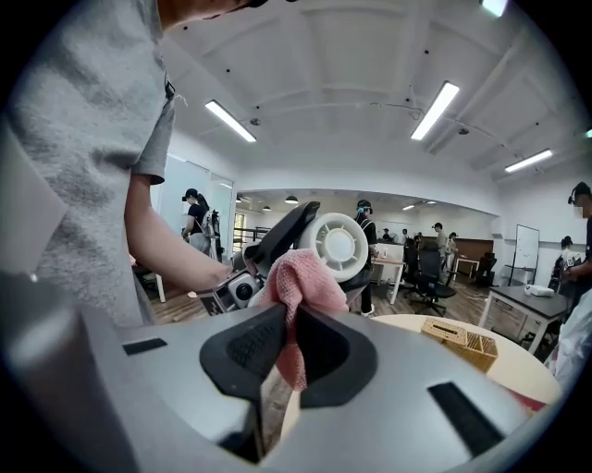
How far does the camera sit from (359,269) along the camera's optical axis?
0.463 feet

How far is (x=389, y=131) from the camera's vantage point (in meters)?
2.525

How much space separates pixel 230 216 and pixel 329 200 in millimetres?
3380

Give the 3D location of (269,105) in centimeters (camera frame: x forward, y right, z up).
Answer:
(236.6, -55.4, 279.5)

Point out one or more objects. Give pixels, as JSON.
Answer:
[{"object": "pink cloth", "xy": [304, 272]}]

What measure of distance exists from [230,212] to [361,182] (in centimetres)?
363.2

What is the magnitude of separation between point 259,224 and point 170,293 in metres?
4.079

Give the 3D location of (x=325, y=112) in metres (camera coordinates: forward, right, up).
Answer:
(2.435, 0.650, 2.668)

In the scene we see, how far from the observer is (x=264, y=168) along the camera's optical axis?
376.7cm

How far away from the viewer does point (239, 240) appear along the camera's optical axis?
464.6cm

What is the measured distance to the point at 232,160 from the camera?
361.5 centimetres

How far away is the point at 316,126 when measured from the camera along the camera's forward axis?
291.6 centimetres

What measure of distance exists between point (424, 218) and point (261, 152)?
5782 mm

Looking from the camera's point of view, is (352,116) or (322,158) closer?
(352,116)

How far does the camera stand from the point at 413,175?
2654 mm

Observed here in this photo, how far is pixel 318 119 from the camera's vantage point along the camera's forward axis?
2693mm

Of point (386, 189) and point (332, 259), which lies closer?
point (332, 259)

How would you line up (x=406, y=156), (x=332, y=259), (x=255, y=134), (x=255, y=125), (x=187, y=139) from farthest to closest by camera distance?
1. (x=255, y=134)
2. (x=406, y=156)
3. (x=187, y=139)
4. (x=255, y=125)
5. (x=332, y=259)
